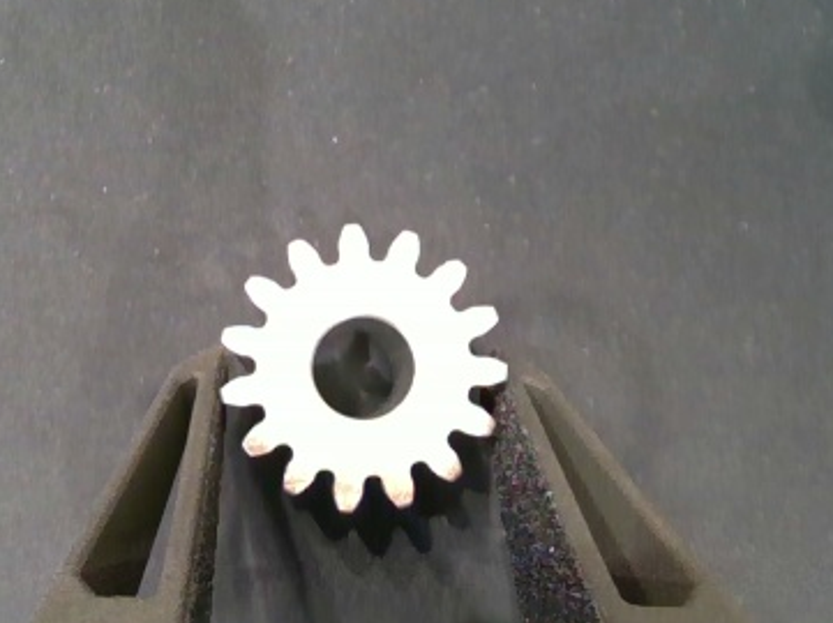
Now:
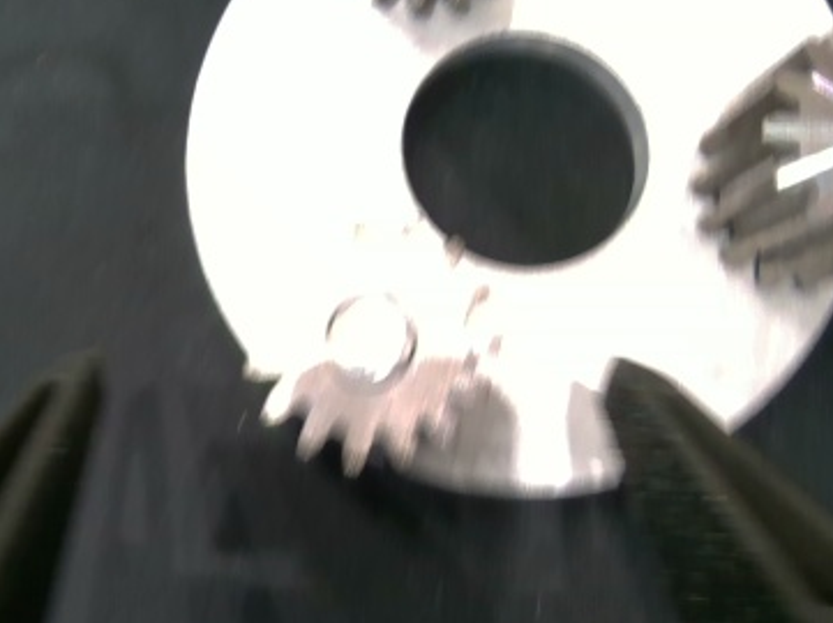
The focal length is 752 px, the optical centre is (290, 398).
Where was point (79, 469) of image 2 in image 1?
on the gripper
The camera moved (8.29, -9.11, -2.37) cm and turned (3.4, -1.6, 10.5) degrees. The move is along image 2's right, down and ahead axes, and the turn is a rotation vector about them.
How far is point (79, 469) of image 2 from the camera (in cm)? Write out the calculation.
Match in image 1: it moves with the camera, so can't triangulate
Depth ≈ 10.7 cm
